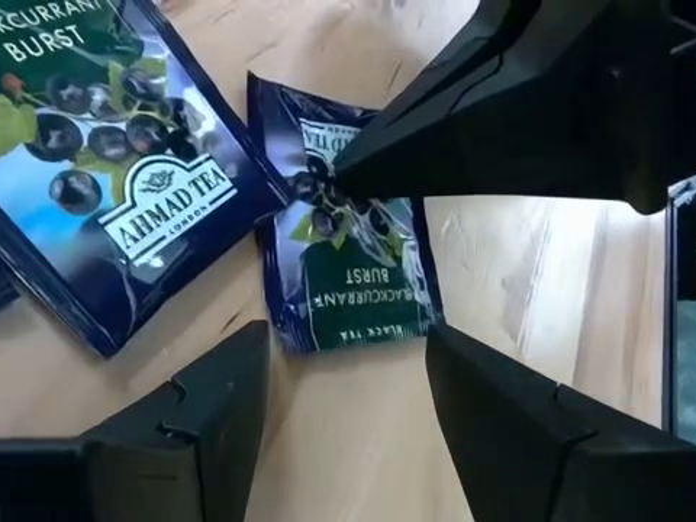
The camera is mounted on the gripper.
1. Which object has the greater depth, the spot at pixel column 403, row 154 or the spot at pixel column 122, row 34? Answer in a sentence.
Measured from the camera, the farther of the spot at pixel column 403, row 154 and the spot at pixel column 122, row 34 is the spot at pixel column 403, row 154.
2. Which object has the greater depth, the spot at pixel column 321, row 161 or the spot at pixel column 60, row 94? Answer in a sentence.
Measured from the camera, the farther of the spot at pixel column 321, row 161 and the spot at pixel column 60, row 94 is the spot at pixel column 321, row 161.
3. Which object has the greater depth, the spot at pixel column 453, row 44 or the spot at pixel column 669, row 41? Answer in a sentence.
Measured from the camera, the farther of the spot at pixel column 453, row 44 and the spot at pixel column 669, row 41 is the spot at pixel column 453, row 44.
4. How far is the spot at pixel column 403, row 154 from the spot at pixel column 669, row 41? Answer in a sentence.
The spot at pixel column 403, row 154 and the spot at pixel column 669, row 41 sit about 2.3 inches from each other.
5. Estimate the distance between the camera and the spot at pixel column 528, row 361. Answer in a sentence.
The spot at pixel column 528, row 361 appears at a camera distance of 7.5 inches.
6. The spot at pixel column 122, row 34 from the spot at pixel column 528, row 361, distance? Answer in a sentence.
The spot at pixel column 122, row 34 and the spot at pixel column 528, row 361 sit about 6.9 inches from each other.
